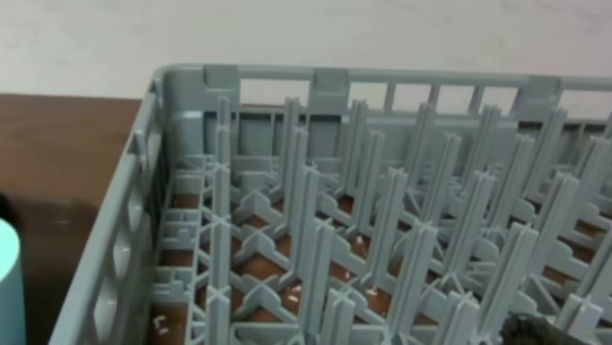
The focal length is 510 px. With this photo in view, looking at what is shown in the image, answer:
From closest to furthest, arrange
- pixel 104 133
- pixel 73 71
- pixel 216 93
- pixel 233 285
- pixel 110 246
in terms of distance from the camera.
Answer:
1. pixel 110 246
2. pixel 233 285
3. pixel 216 93
4. pixel 104 133
5. pixel 73 71

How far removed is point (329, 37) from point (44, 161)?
324 millimetres

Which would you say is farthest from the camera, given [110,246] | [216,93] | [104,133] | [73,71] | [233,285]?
[73,71]

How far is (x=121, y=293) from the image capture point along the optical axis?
0.801ft

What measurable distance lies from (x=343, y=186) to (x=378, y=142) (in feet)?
0.218

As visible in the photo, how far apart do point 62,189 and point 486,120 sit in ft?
1.165

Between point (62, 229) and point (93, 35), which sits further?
point (93, 35)

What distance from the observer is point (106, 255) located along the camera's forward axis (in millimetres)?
218

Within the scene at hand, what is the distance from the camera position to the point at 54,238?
0.360 meters

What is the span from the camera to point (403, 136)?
0.440 m

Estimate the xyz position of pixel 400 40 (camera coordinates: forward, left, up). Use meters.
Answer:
(0.576, -0.101, 0.144)

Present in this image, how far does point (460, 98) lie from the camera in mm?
460

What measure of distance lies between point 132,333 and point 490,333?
205 mm

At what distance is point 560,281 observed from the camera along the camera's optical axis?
0.380m

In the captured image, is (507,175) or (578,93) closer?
(507,175)

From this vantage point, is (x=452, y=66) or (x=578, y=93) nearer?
(x=578, y=93)

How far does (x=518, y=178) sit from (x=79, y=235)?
12.98 inches

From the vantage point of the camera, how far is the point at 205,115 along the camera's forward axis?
420 mm

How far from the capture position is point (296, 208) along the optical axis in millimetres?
362

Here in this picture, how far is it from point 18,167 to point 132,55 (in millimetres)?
191

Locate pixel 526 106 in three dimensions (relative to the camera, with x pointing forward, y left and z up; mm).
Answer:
(443, -177, 54)

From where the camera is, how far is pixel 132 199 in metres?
0.278

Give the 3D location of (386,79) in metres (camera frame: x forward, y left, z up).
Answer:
(0.424, -0.063, 0.075)
